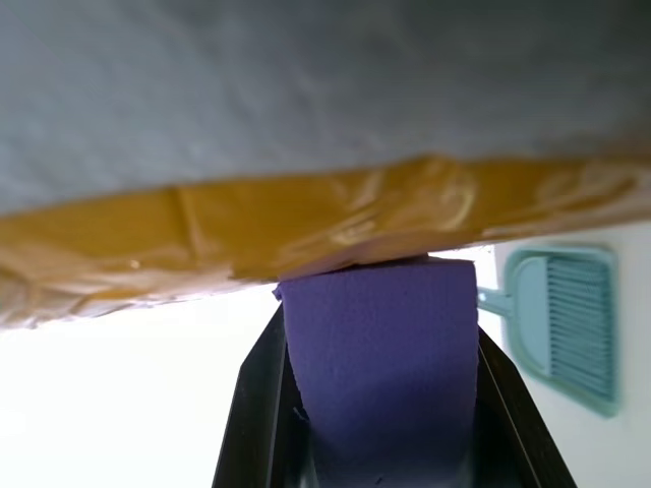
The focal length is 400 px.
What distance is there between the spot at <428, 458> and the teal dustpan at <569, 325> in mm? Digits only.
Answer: 362
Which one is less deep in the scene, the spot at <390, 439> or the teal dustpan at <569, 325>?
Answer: spot at <390, 439>
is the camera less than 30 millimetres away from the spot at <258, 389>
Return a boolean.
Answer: false
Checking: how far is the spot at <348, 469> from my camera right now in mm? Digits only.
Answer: 66
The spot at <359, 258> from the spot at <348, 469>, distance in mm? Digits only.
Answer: 35
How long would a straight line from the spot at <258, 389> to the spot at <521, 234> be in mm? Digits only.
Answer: 49
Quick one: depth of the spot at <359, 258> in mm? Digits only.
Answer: 62
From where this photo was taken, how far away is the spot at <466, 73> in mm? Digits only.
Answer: 49
